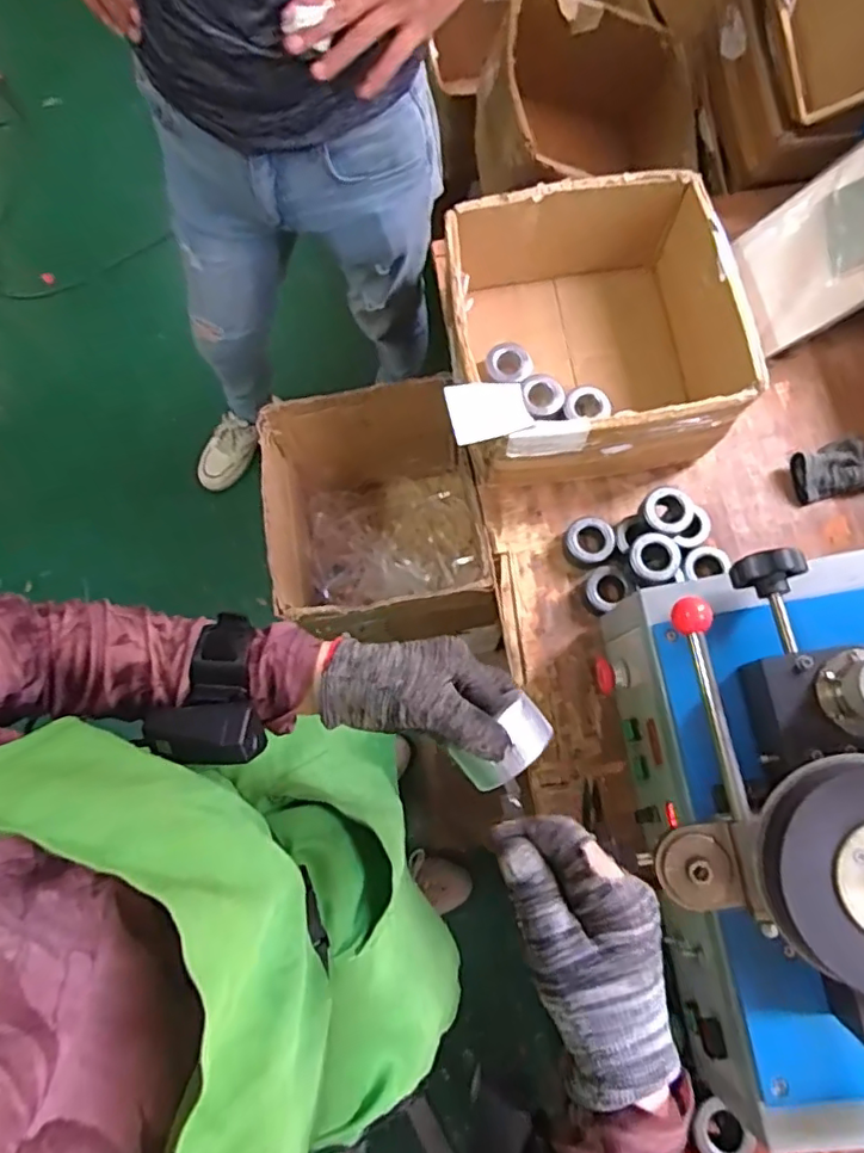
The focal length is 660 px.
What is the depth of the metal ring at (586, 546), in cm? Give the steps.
Edge pixels: (562, 543), (616, 543)
Physical size: about 7.1 cm
Apparent size = 616 - 562 = 54 px
Depth = focal length * physical size / apparent size = 660 * 7.1 / 54 = 86.8 cm
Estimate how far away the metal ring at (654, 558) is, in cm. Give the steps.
Edge pixels: (628, 558), (681, 558)
Physical size: about 6.6 cm
Apparent size = 681 - 628 = 53 px
Depth = focal length * physical size / apparent size = 660 * 6.6 / 53 = 82.2 cm
